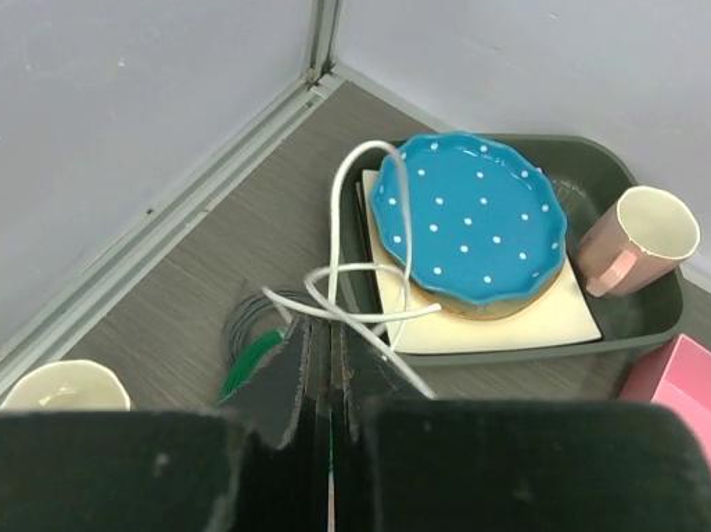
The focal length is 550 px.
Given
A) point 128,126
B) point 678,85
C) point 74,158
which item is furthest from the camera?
point 678,85

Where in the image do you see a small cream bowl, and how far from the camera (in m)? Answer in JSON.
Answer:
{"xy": [63, 388], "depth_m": 0.359}

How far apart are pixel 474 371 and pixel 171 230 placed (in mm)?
338

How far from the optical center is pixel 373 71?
72.0 cm

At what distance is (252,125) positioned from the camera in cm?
66.8

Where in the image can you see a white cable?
[334, 215]

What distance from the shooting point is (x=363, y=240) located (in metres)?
0.549

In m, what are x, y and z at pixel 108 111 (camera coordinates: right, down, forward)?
(-0.211, -0.132, 0.457)

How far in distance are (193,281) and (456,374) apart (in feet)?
0.887

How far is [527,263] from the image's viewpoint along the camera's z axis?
1.729ft

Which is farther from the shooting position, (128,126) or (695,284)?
(695,284)

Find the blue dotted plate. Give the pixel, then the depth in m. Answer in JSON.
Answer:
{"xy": [471, 222], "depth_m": 0.543}

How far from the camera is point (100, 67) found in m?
0.420

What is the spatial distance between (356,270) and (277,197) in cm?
13.9

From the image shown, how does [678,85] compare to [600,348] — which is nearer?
[600,348]

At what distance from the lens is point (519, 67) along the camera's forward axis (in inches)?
23.98

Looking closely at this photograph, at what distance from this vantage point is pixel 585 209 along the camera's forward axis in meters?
0.649

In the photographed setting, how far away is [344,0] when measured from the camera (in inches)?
26.19

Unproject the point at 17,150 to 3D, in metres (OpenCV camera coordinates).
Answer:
(-0.253, -0.087, 0.396)

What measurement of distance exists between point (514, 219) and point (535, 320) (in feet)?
0.337
